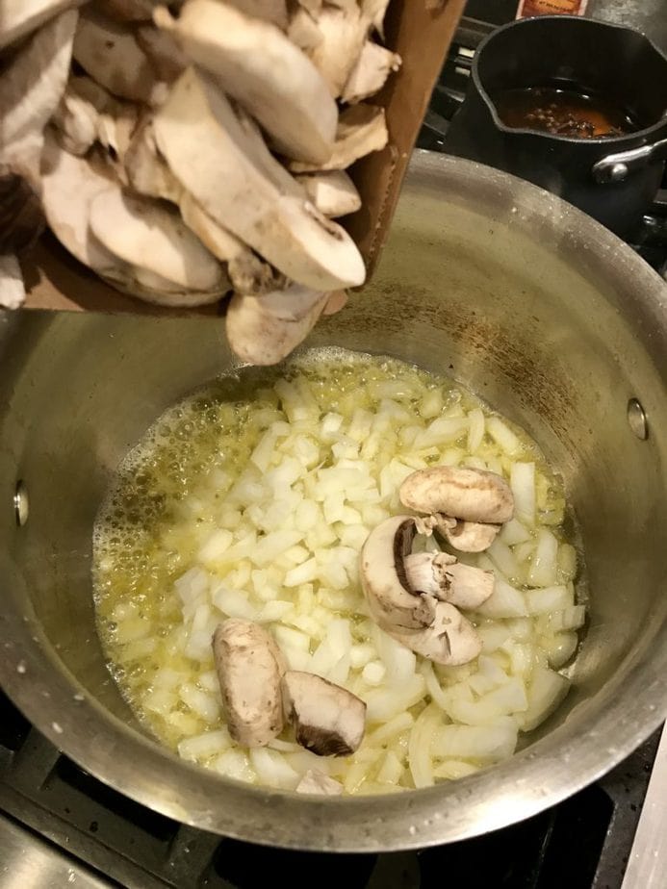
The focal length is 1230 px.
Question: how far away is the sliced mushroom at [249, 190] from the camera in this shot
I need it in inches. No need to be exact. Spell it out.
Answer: ten inches

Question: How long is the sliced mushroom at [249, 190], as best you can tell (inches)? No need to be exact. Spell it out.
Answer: two inches

